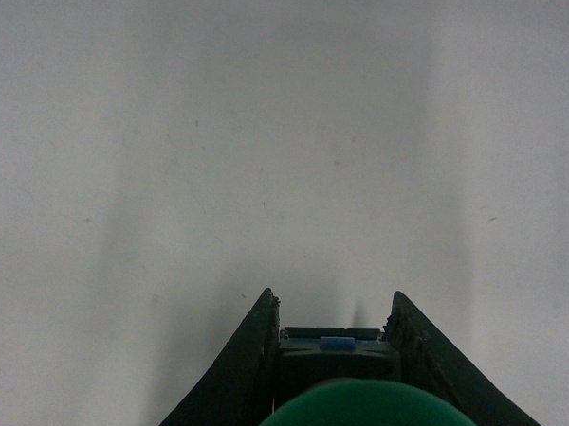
Who's farther from the camera here, pixel (119, 357) or pixel (314, 87)?
pixel (314, 87)
I'm wondering how far the green button seen at (357, 412) is from pixel (559, 3). In centimetres, please.
21.0 cm
Which one is closer to the lens, pixel (559, 3) or the green button seen at (357, 412), in this image?
the green button seen at (357, 412)
What's the depth of pixel (4, 286) in this frame? In centimetres, please.
15.0 cm
please estimate depth for pixel (118, 227)
In centimetres, please.
15.4 cm
For the log: distance between pixel (118, 227) and pixel (119, 357)? In centimetres, please.
5.0 cm
Is the separation between pixel (229, 346) and the camera under 20 cm? (Y/N)
Y
How far away does pixel (284, 118) sit from the point where this was shot? In centimetres, please.
16.3 cm
